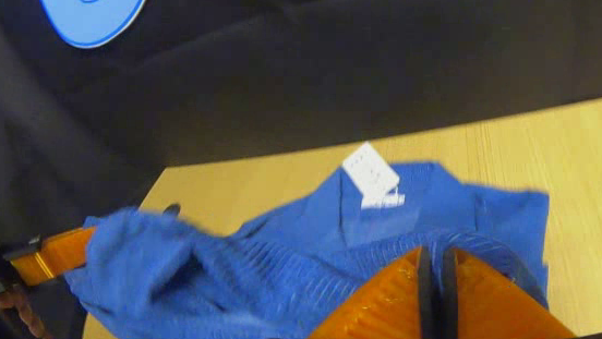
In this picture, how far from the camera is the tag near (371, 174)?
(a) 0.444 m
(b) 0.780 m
(a) 0.444 m
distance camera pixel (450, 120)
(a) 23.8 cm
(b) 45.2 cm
(b) 45.2 cm
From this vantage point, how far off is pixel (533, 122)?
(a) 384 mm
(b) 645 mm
(a) 384 mm
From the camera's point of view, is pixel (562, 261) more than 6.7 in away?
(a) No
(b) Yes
(b) Yes
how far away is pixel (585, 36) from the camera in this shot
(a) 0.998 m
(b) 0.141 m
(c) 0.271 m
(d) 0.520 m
(c) 0.271 m
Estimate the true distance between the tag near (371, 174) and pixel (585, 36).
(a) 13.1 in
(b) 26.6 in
(a) 13.1 in
